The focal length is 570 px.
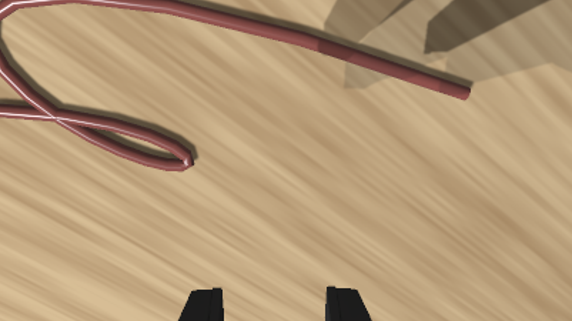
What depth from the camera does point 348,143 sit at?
0.747ft

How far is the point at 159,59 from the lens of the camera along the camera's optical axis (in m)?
0.205

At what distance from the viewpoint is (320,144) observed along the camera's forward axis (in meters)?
0.227

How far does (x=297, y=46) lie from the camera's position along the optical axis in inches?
8.10

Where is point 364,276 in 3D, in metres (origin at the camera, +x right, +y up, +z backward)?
(0.037, -0.054, -0.265)

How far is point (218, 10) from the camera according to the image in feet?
0.640

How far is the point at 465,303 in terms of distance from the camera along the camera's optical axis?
0.278m

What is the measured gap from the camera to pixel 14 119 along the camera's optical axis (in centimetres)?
21.4

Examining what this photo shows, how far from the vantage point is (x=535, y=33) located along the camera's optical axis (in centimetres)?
20.8

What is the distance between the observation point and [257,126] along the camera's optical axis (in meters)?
0.222
